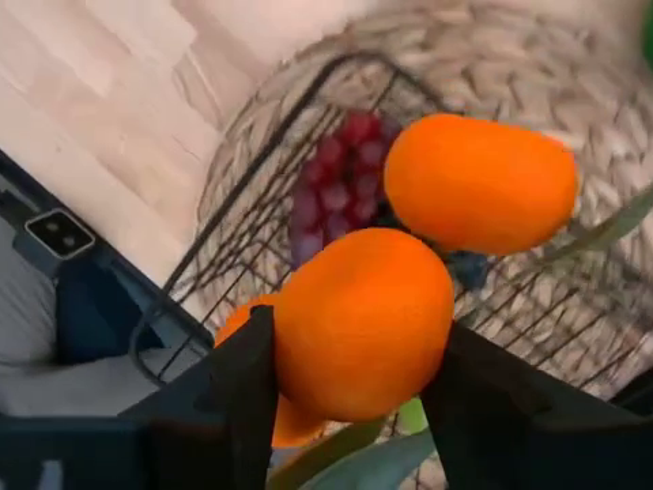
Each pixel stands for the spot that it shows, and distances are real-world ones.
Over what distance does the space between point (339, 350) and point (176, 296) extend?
0.353 m

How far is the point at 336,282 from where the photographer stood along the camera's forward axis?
0.277 feet

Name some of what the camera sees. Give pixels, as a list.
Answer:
- green leaves (346, 456)

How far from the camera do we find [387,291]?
0.081 m

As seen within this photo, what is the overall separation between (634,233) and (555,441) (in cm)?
31.6

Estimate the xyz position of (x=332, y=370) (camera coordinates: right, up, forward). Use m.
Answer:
(0.001, -0.022, 0.078)

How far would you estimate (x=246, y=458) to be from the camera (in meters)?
0.069

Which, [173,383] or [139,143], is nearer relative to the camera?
[173,383]

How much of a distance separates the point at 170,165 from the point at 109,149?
5.5 centimetres

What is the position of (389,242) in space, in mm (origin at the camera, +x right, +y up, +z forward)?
(12, 0, 88)

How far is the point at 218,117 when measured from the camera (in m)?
0.339

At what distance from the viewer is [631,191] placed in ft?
0.989

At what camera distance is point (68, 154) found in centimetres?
36.7

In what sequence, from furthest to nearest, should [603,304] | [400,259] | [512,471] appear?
[603,304], [400,259], [512,471]

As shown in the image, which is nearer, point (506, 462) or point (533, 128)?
point (506, 462)

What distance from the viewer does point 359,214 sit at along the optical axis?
264 mm

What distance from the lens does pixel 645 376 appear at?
34.8cm

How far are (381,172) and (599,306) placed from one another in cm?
20.5
